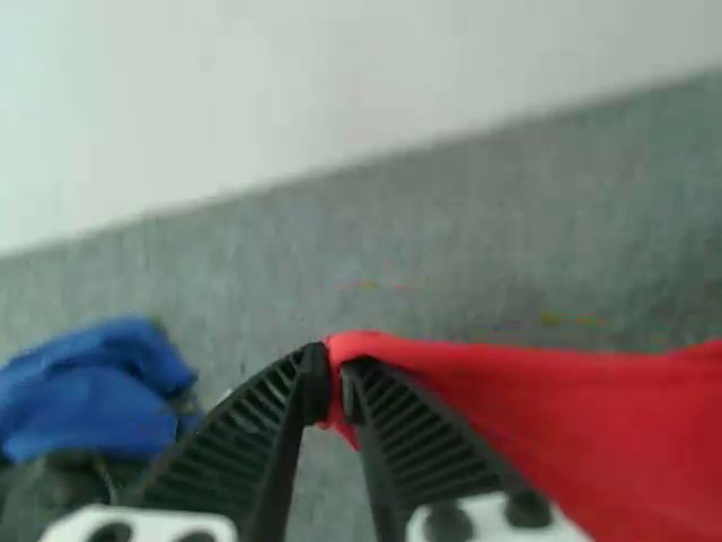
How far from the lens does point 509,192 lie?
1.709ft

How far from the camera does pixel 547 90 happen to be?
546mm

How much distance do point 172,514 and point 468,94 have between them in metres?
0.516

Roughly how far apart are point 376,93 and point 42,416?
0.382 metres

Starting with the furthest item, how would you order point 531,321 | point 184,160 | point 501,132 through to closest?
point 501,132
point 184,160
point 531,321

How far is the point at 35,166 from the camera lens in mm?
460

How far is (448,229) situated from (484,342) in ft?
0.414

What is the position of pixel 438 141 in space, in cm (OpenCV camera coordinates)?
(8.7, -14.3, 56.0)

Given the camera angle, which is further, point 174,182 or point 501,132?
point 501,132

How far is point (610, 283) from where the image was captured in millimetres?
447

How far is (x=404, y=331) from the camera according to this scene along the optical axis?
0.433 m

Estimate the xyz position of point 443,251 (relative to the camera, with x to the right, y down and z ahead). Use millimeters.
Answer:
(80, -20, 481)

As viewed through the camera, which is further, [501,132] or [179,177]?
[501,132]

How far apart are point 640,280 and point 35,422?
1.564 feet

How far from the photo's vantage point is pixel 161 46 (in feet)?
1.350

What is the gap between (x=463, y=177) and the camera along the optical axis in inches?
21.16

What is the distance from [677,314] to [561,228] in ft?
0.401

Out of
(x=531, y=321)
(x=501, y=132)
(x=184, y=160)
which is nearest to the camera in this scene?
(x=531, y=321)

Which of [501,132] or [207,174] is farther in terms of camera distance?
[501,132]

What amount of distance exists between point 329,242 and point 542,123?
0.937ft

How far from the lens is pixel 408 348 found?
134 millimetres

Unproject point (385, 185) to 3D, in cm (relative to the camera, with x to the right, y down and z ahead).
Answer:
(2.7, -9.2, 53.8)

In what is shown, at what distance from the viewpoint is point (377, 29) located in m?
0.446
